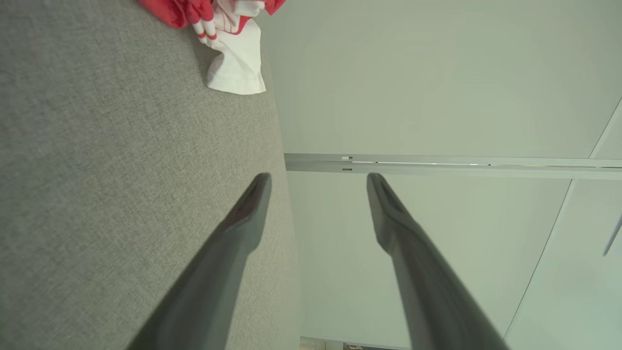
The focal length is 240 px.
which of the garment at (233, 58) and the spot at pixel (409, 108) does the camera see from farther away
the spot at pixel (409, 108)
